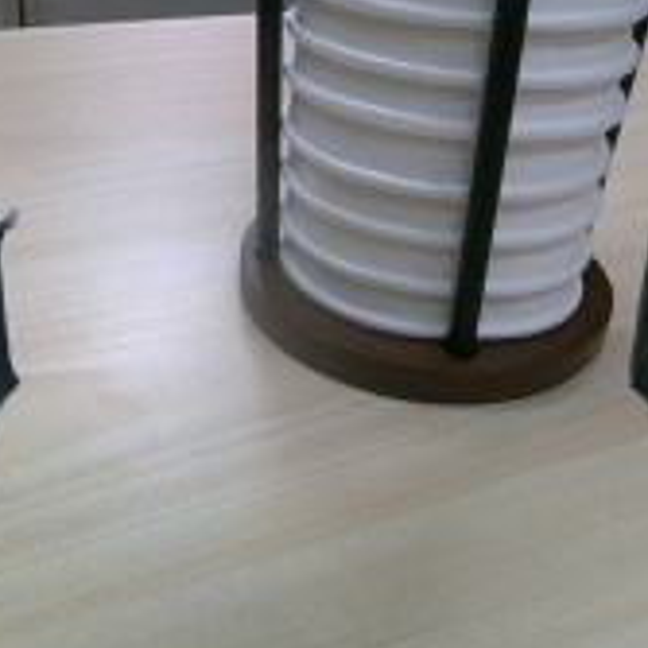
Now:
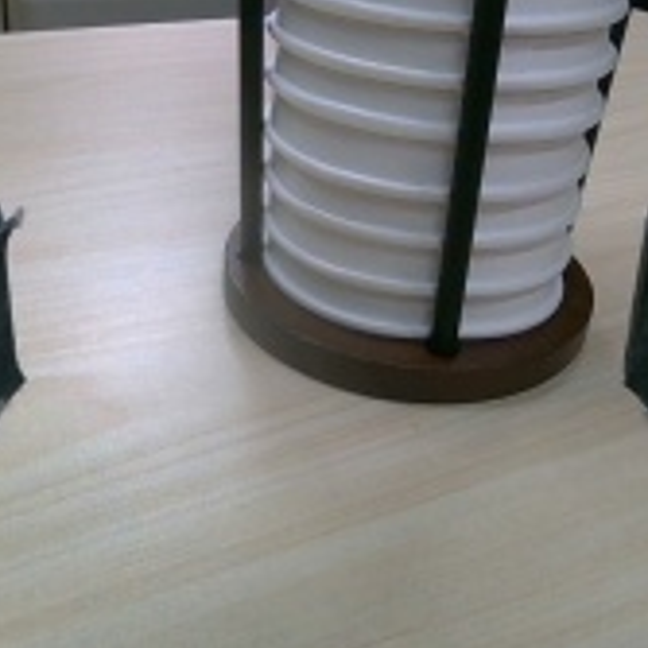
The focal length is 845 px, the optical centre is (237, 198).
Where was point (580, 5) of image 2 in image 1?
[603, 3]
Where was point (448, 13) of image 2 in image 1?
[469, 11]
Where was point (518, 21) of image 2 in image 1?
[540, 19]
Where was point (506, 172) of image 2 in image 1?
[526, 171]
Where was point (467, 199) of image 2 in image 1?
[487, 199]
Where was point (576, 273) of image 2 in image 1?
[595, 274]
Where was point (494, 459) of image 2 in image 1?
[511, 460]
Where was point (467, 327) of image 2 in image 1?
[486, 327]
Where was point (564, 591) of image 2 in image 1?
[581, 594]
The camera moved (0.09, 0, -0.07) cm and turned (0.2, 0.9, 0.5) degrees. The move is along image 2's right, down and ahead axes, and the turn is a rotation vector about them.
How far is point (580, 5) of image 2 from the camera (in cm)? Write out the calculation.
Match in image 1: (603, 3)
Lens distortion: small
With the camera's turn undone = (603, 3) rotated by (-0.2, -0.9, -0.5) degrees = (585, 4)
Shift in x = 585 - 580 = 5 px, too small to triangulate
Estimated depth ≈ 18.1 cm
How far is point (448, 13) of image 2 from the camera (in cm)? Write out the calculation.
Match in image 1: (469, 11)
Lens distortion: small
With the camera's turn undone = (469, 11) rotated by (-0.2, -0.9, -0.5) degrees = (453, 13)
Shift in x = 453 - 448 = 5 px, too small to triangulate
Estimated depth ≈ 17.7 cm
